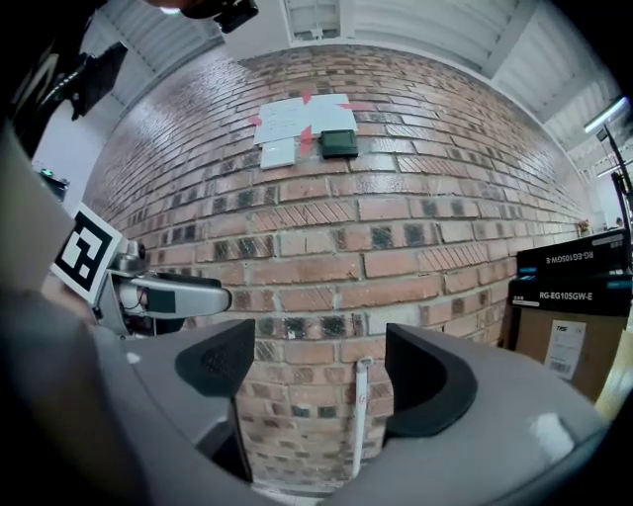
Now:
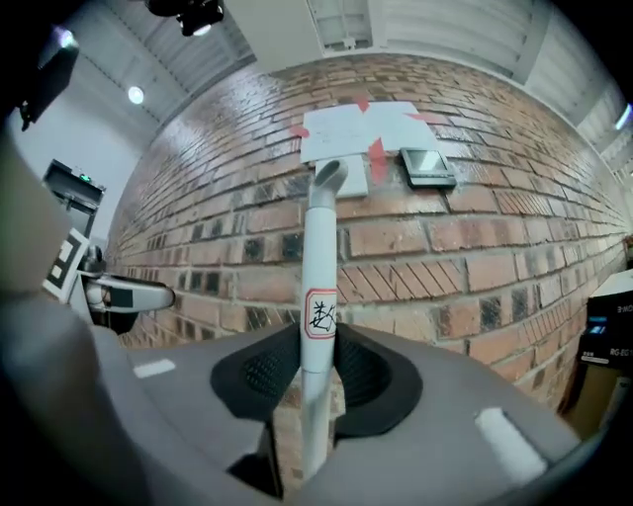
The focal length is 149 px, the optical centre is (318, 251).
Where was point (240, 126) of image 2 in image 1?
[210, 114]
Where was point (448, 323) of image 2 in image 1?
[344, 240]
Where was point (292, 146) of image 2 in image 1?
[249, 132]
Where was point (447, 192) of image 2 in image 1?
[351, 159]
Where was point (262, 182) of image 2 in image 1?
[226, 159]
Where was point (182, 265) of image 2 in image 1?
[164, 227]
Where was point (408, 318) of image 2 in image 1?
[315, 236]
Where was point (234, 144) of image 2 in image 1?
[205, 130]
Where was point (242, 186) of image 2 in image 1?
[212, 163]
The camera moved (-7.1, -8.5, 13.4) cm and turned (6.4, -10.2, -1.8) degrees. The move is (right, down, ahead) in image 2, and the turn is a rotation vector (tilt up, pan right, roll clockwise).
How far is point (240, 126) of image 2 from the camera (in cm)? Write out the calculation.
Same point in image 1: (210, 114)
Lens distortion: too large to triangulate
Estimated depth ~ 41.6 cm
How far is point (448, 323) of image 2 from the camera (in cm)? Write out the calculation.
Same point in image 1: (344, 240)
Lens distortion: too large to triangulate
Estimated depth ~ 15.5 cm
